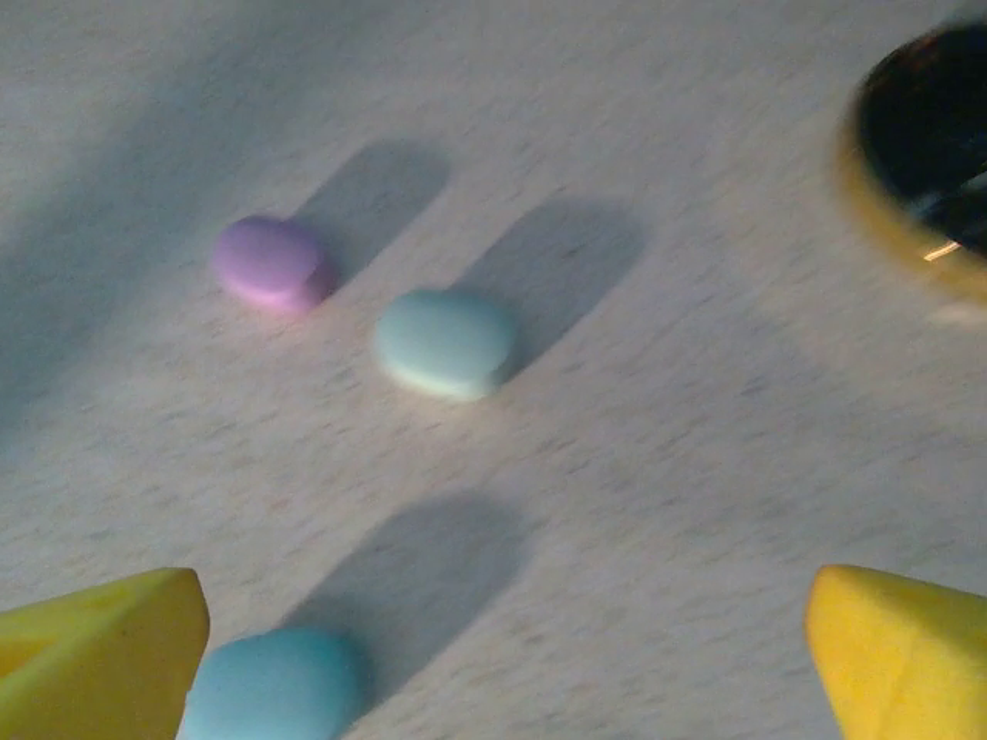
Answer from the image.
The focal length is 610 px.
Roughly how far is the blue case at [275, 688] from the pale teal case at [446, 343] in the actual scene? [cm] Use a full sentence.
The real-world distance between the blue case at [275, 688] and the pale teal case at [446, 343] is approximately 13.7 cm.
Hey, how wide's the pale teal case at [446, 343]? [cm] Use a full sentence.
The real width of the pale teal case at [446, 343] is roughly 6.1 cm.
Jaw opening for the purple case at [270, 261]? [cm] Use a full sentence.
Side to side, the width of the purple case at [270, 261] is about 5.8 cm.
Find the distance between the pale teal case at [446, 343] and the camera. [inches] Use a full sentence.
Seen from the camera, the pale teal case at [446, 343] lies at a depth of 9.7 in.
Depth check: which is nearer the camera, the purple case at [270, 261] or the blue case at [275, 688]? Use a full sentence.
Comparing the purple case at [270, 261] and the blue case at [275, 688], the smaller distance from the camera belongs to the blue case.
